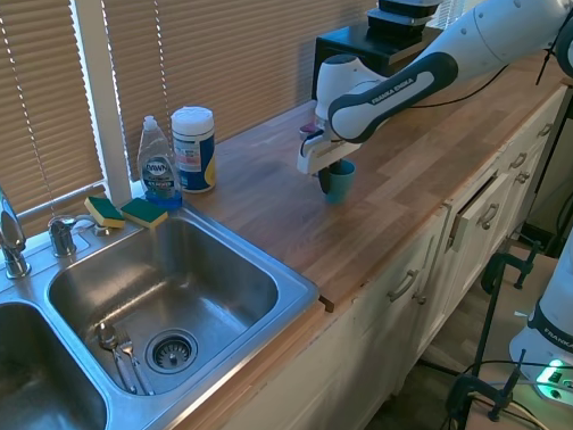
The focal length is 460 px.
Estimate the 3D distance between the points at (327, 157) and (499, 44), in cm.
43.3
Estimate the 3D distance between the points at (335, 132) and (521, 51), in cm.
32.6
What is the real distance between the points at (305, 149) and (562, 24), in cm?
50.0
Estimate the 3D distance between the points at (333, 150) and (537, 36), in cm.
46.4
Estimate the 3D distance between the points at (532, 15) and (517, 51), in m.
0.060
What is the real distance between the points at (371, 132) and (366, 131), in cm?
0.9
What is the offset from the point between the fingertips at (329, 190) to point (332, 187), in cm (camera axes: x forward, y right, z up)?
0.0, 0.9, 0.9
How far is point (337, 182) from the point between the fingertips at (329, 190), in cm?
2.9
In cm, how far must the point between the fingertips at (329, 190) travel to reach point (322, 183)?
3.8
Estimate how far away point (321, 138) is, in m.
1.029
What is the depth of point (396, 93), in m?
0.797
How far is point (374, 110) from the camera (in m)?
0.831
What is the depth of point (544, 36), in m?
0.675
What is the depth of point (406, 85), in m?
0.782
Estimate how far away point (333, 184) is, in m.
1.143
